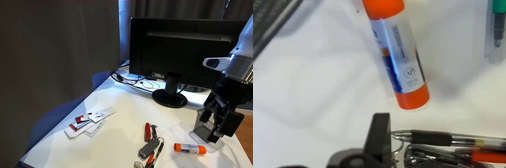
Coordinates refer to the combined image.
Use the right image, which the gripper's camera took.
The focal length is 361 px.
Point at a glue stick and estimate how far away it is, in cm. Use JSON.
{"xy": [397, 48], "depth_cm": 25.5}
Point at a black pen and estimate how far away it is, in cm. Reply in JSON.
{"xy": [466, 141], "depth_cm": 33.4}
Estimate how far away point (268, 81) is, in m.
0.279
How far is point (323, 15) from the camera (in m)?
0.262
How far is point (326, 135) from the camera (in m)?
0.313
